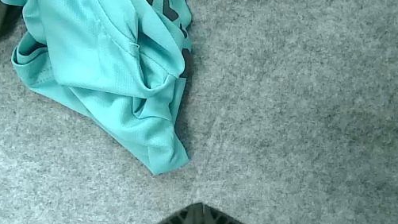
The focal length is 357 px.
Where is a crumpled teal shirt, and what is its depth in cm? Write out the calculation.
Position in the image: (108, 56)
Opposite edges: (15, 67), (184, 67)
Size in the image = 184 − 15 = 169 px
Actual size ≈ 11.9 cm
Depth = focal length × actual size ÷ size in the image = 357 × 11.9 ÷ 169 = 25.1 cm
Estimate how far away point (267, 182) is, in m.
0.269
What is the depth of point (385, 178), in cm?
26.6
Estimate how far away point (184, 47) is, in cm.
25.3
